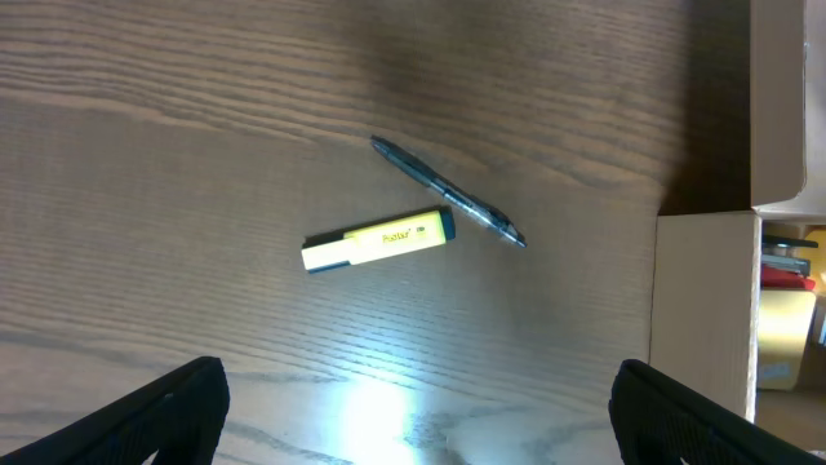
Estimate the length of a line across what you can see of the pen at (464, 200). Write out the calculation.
Real size ≈ 14.3 cm
Endpoints: (371, 140), (525, 240)
Size in the image = √((525 − 371)² + (240 − 140)²) = 184 px
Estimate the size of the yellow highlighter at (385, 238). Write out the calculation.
Real size ≈ 11.6 cm
Endpoints: (304, 258), (454, 223)
Size in the image = √((454 − 304)² + (258 − 223)²) = 154 px
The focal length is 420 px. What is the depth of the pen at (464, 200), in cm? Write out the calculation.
Distance from the camera = focal length × real size / size in the image = 420 × 14.3 / 184 = 32.6 cm
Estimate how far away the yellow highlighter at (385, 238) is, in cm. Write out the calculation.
Distance from the camera = focal length × real size / size in the image = 420 × 11.6 / 154 = 31.6 cm
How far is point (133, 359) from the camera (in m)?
0.33
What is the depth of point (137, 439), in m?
0.07
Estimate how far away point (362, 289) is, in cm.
33.3
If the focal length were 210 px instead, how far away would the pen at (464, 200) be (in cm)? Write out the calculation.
Distance from the camera = focal length × real size / size in the image = 210 × 14.3 / 184 = 16.3 cm
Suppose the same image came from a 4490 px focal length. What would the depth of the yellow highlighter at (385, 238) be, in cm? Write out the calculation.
Distance from the camera = focal length × real size / size in the image = 4490 × 11.6 / 154 = 338.2 cm
